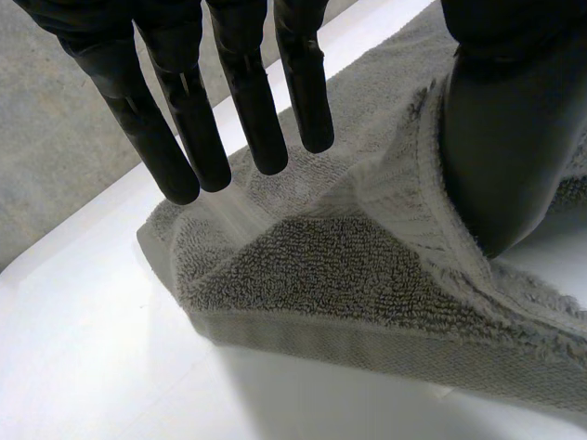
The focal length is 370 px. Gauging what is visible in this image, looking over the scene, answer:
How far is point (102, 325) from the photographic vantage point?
287 millimetres

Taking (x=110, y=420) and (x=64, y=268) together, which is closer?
(x=110, y=420)

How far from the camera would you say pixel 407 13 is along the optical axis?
559 mm

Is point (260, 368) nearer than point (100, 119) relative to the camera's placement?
Yes

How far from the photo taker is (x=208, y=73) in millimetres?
677

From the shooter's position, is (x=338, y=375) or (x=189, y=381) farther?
(x=189, y=381)

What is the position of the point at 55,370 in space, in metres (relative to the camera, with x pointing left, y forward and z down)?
(0.180, 0.273, 0.114)

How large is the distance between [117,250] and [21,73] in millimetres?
373

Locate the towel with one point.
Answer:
(351, 265)

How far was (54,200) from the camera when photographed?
0.616 metres

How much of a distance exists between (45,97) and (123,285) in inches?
16.77

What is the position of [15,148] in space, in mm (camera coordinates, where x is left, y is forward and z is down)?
(436, 569, -112)

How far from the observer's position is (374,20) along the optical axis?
0.612 metres

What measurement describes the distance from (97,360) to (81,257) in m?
0.205

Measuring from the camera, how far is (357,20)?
0.665 m

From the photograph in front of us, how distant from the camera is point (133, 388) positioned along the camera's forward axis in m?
0.216

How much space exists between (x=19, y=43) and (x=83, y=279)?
407mm

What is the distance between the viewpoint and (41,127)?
22.72 inches
